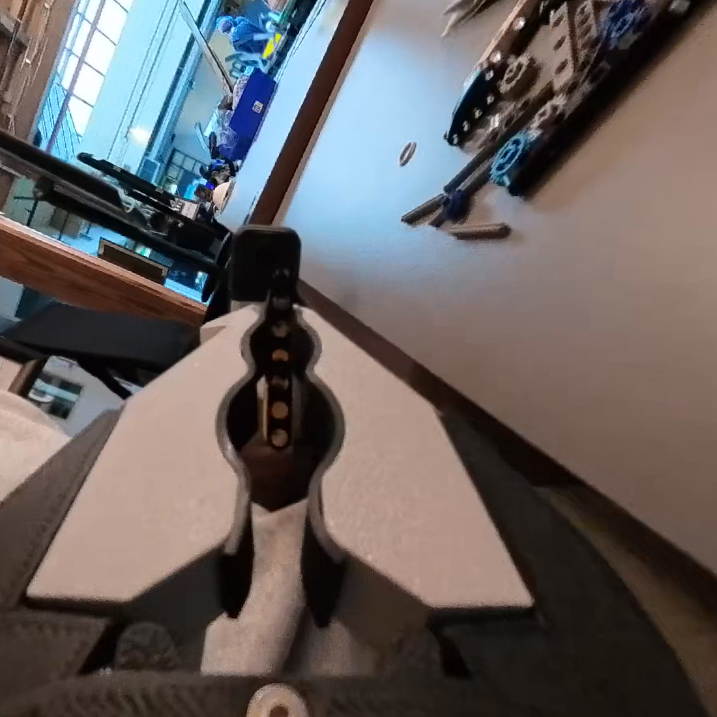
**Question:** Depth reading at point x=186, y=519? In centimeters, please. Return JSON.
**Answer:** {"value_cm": 7.1}

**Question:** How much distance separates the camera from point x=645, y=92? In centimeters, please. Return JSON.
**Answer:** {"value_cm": 17.4}

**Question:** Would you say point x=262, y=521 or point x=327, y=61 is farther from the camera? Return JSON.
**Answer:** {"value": "point x=327, y=61"}

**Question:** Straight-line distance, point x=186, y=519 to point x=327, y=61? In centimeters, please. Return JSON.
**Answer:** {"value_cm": 82.8}

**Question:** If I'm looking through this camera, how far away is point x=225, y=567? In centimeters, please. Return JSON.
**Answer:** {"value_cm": 6.8}

